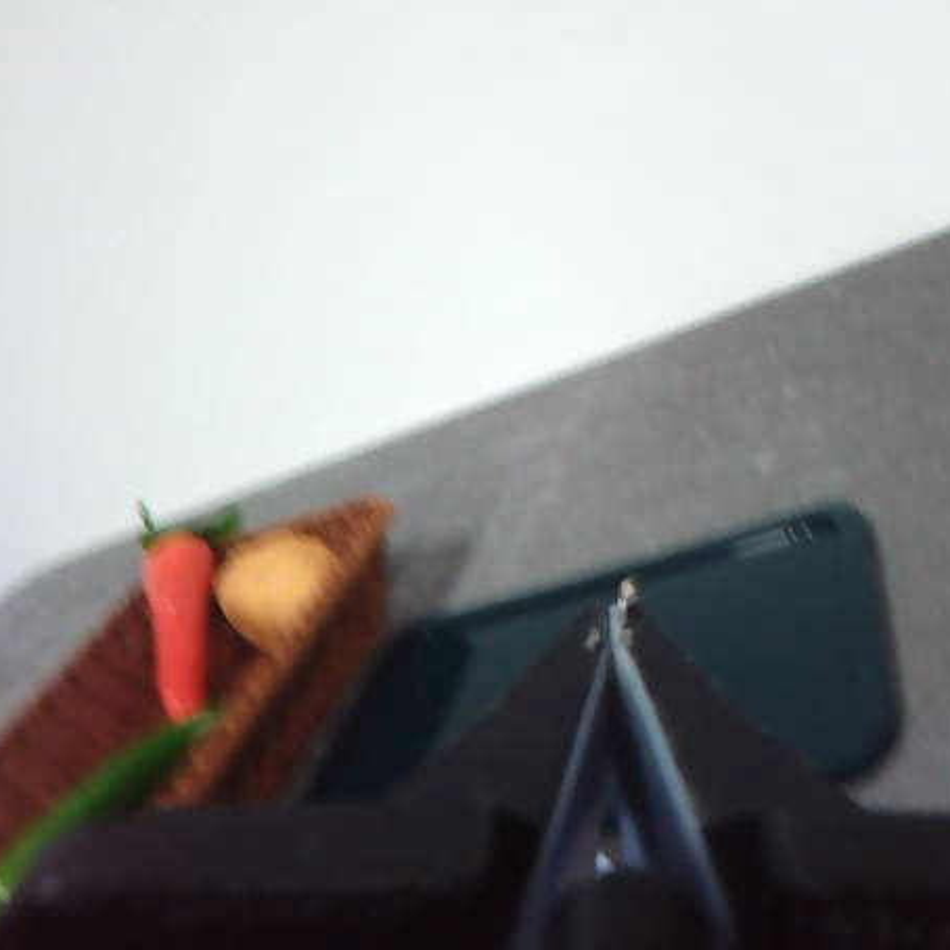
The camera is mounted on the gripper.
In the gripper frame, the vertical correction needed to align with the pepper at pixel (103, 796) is 245 mm down.
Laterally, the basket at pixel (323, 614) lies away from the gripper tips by 142 mm to the left.
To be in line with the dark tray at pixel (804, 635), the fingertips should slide 78 mm to the right.
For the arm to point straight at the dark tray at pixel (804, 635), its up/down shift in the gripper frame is 139 mm down.
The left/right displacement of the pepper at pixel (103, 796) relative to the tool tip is 240 mm to the left.
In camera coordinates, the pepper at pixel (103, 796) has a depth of 447 mm.
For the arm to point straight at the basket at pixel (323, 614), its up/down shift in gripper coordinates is 174 mm down.
